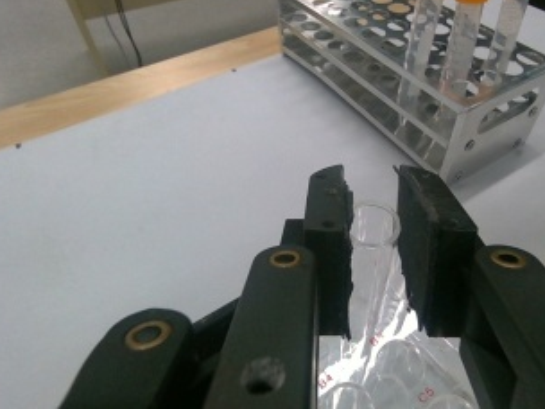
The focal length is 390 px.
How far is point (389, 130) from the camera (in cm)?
31.3
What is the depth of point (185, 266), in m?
0.244
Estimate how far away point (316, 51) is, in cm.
37.5
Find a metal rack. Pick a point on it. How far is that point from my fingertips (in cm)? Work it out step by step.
Where the fingertips would meet: pixel (366, 200), depth ≈ 11.2 cm
Metal rack: pixel (490, 131), depth ≈ 27.3 cm
Forward = object depth - fingertip depth = 27.3 - 11.2 = 16.1 cm
Right of the fingertips ≈ 10.2 cm
Down from the fingertips ≈ -4.6 cm
Distance = √(forward² + right² + down²) = √(16.1² + 10.2² + (-4.6)²) = 19.6 cm
